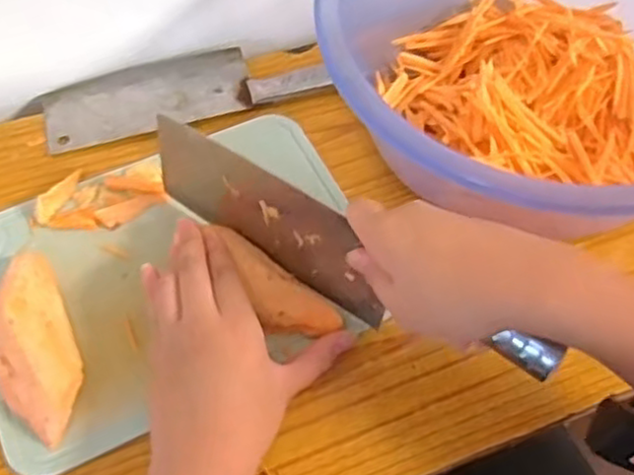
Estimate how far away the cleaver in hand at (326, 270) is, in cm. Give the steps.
Edges: (159, 147), (543, 380)
Real span ≈ 30.8 cm
Apparent span = sqrt((543 - 159)^2 + (380 - 147)^2) = 449 px
Focal length ≈ 700 px
Distance = focal length * real span / apparent span = 700 * 30.8 / 449 = 48.0 cm
